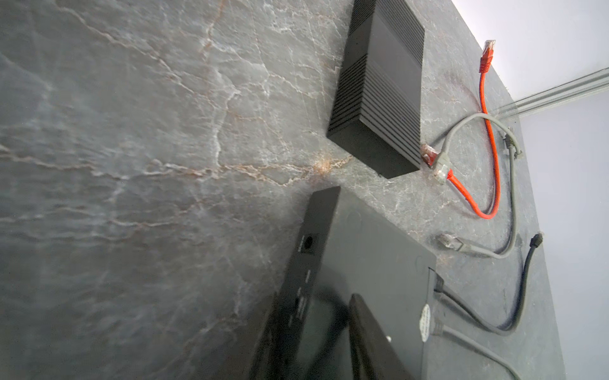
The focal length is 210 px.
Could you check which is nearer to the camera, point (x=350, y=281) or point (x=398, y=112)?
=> point (x=350, y=281)
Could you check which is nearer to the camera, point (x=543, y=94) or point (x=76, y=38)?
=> point (x=76, y=38)
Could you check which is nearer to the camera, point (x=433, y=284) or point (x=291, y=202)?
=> point (x=291, y=202)
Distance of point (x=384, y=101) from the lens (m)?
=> 0.139
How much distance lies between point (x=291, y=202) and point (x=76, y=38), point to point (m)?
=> 0.103
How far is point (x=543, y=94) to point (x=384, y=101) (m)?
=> 0.790
